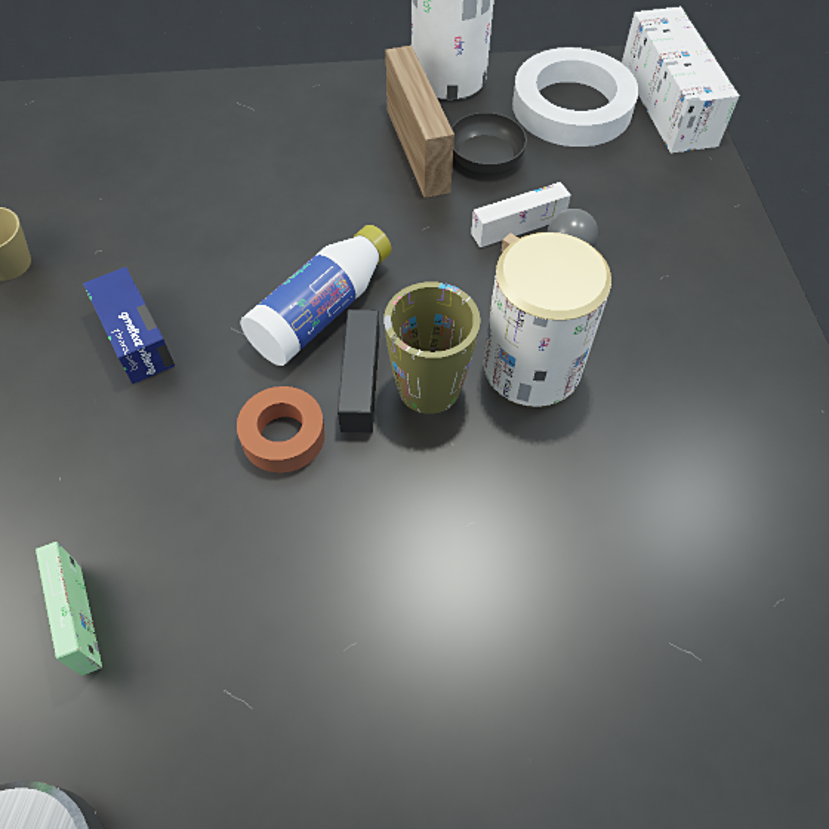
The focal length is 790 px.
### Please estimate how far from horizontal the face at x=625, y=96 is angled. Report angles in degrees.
about 1°

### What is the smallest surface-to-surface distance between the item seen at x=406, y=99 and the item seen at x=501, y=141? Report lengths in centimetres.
about 1.1 centimeters

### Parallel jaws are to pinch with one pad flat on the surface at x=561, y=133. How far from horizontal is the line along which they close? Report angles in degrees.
about 0°

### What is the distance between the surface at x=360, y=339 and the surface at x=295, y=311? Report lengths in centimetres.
about 5.1 centimeters

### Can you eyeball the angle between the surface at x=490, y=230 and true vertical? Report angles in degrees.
about 1°

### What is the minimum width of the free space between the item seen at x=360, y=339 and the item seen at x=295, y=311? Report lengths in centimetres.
about 0.9 centimeters

